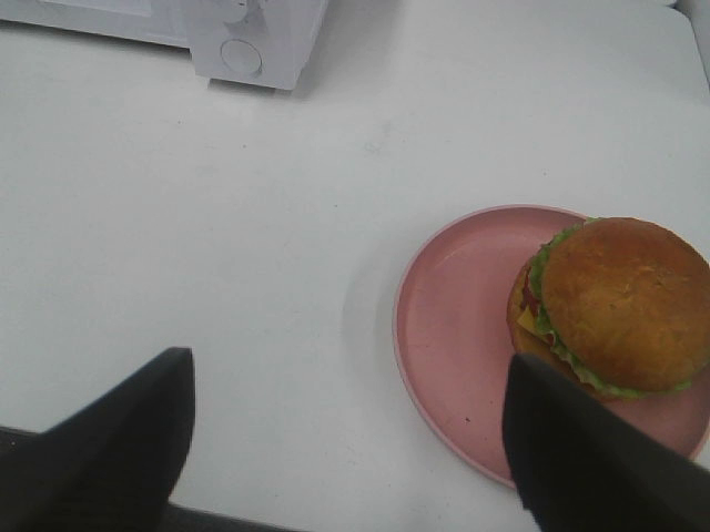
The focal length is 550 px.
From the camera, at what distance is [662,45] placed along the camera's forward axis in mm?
575

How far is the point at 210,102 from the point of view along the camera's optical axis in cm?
50.5

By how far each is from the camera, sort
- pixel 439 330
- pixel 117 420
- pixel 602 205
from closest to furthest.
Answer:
pixel 117 420 < pixel 439 330 < pixel 602 205

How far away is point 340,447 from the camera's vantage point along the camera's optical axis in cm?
34.8

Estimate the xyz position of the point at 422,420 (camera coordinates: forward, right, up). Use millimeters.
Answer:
(359, 43, -113)

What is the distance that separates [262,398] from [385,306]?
0.352 feet

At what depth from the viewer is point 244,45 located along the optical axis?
458 mm

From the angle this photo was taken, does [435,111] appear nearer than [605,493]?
No

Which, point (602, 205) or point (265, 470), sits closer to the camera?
point (265, 470)

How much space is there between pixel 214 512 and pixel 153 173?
26.7 centimetres

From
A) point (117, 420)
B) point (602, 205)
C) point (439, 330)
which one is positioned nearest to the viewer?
point (117, 420)

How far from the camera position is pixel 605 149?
19.52 inches

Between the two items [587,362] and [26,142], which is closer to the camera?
[587,362]

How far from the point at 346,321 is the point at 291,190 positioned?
0.126 m

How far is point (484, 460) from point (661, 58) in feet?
1.488

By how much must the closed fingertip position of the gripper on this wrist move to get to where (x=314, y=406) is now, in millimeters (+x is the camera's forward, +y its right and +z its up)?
(241, -27, -73)

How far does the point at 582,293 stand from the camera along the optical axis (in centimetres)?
31.7

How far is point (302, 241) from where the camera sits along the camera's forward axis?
0.430m

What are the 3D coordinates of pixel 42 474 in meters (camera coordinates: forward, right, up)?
(0.068, -0.038, -0.028)

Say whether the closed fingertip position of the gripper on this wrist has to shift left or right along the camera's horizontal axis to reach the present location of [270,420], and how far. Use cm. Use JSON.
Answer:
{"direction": "left", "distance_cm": 5.5}

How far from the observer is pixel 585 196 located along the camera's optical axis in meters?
0.466

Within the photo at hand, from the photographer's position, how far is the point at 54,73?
51.6cm

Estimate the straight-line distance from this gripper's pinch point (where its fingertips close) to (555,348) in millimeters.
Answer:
246

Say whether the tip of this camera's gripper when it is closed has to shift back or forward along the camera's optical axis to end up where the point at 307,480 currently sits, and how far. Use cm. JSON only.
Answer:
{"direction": "forward", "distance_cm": 21.7}

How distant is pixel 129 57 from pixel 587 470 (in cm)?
55.2

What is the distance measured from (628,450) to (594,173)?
438 millimetres

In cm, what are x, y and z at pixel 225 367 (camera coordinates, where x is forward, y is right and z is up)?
(37.3, -8.7, -8.1)
